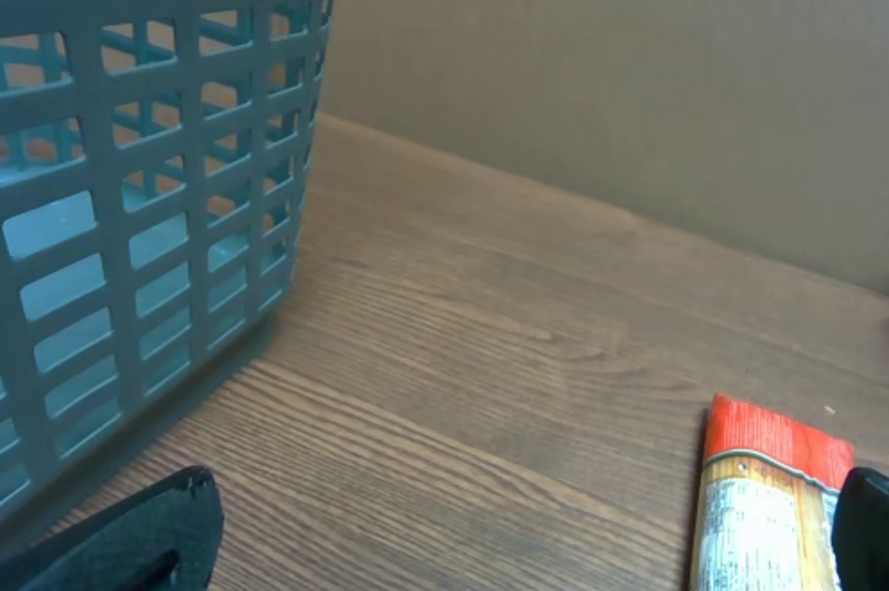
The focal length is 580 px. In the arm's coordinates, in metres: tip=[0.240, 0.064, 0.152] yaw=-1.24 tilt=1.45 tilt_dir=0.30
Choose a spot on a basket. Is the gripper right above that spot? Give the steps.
Basket: at (131, 79)
Going straight down, the gripper lands: below the image
Error right in the image ~ -0.121 m
Error up in the image ~ 0.118 m
Image right, in the arm's axes = (cos(yaw), sin(yaw)) = (cos(-1.24), sin(-1.24)) = (0.325, -0.946)
Image up, in the arm's axes = (-sin(yaw), cos(yaw)) = (0.946, 0.325)
Move = error right * image right + error up * image up = -0.121 * (0.325, -0.946) + 0.118 * (0.946, 0.325) = (0.072, 0.153) m
New position = tip + move = (0.240, 0.064) + (0.072, 0.153) = (0.312, 0.217) m
Distance to move = sqrt(0.072**2 + 0.153**2) = 0.169 m
Lined up (within 0.02 m)? 0.169 >= 0.02, so no
